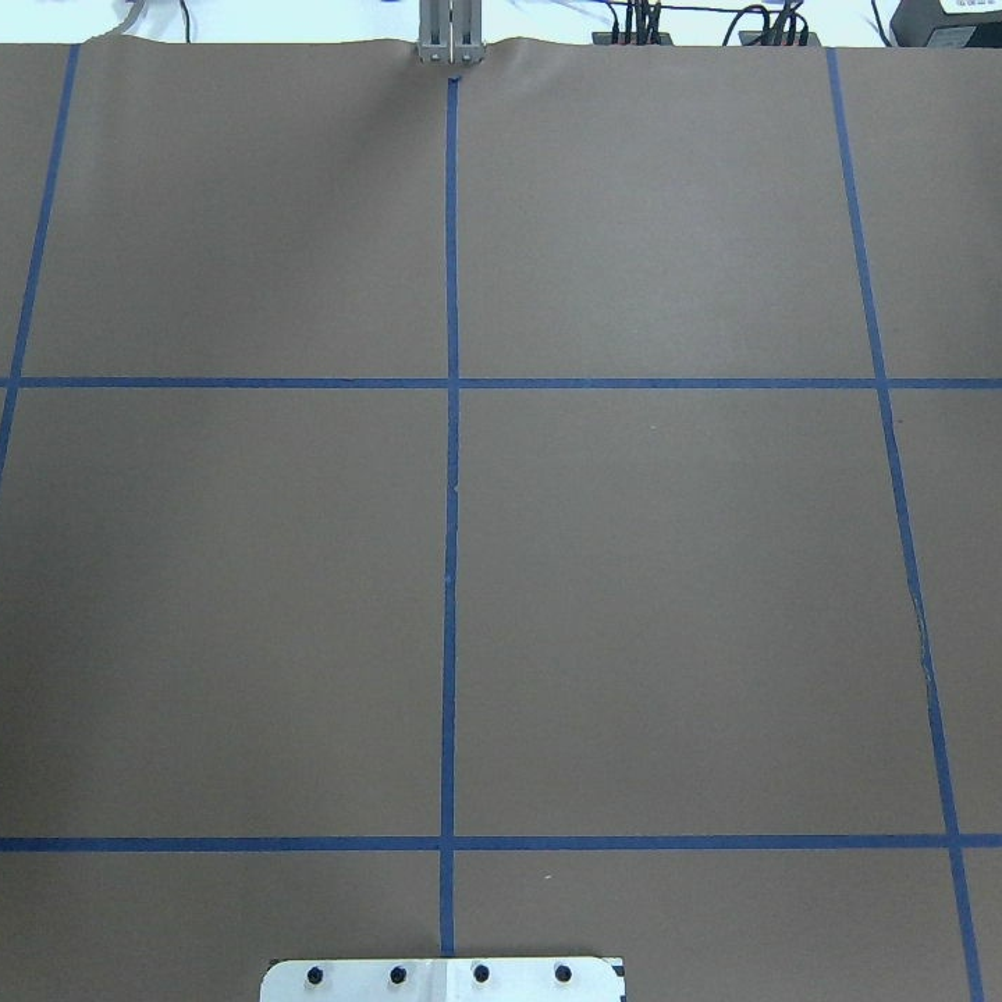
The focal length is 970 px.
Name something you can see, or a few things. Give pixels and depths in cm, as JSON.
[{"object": "black background cables", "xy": [643, 17], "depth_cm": 113.1}]
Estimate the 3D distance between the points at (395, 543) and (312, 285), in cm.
27.4
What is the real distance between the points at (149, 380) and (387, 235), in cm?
27.0
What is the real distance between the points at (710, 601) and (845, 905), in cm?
25.3
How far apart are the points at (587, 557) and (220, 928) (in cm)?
41.3
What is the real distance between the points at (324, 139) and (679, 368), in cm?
43.3
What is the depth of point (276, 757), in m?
0.781
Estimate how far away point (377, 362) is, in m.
0.908
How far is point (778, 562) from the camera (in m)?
0.848
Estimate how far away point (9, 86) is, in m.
1.020
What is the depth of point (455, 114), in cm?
101.4
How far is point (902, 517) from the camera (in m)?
0.858
